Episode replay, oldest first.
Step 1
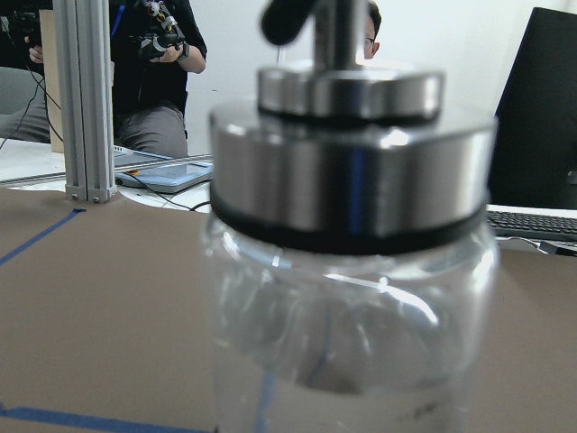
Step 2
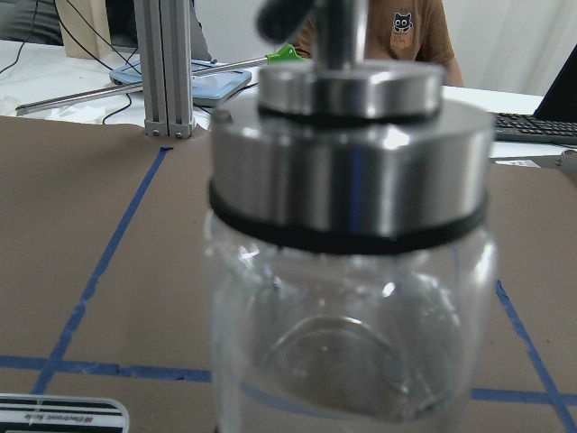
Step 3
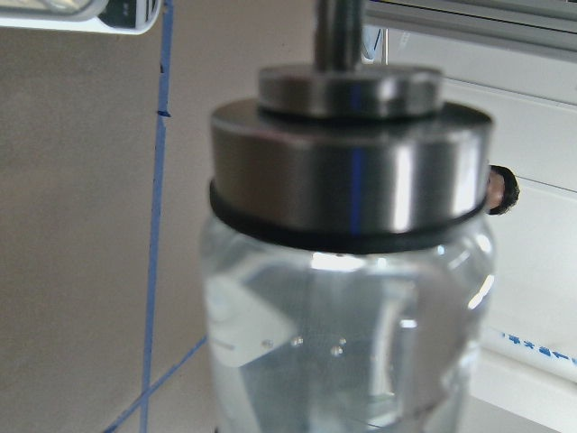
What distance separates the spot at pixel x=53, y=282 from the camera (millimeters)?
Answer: 249 millimeters
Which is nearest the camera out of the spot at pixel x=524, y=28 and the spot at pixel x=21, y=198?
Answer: The spot at pixel x=21, y=198
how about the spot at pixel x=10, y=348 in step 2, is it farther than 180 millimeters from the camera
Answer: Yes
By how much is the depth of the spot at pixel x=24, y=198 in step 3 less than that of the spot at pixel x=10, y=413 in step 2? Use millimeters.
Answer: 47 millimeters
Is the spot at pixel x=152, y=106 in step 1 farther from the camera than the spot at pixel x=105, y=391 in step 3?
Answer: Yes
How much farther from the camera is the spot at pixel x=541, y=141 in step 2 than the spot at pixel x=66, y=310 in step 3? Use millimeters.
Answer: 711 millimeters
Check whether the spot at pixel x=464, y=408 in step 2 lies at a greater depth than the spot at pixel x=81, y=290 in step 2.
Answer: No
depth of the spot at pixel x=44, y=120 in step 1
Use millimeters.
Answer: 1406 millimeters
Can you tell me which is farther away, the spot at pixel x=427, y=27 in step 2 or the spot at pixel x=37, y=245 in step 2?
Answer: The spot at pixel x=427, y=27 in step 2
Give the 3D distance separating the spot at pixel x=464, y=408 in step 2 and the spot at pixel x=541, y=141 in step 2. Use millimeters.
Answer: 864 millimeters
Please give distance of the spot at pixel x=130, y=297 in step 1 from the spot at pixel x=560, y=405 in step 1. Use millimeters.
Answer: 397 millimeters
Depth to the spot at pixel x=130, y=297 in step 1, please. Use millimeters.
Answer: 418 millimeters
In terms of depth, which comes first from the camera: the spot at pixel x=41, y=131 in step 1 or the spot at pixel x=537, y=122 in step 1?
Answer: The spot at pixel x=537, y=122 in step 1
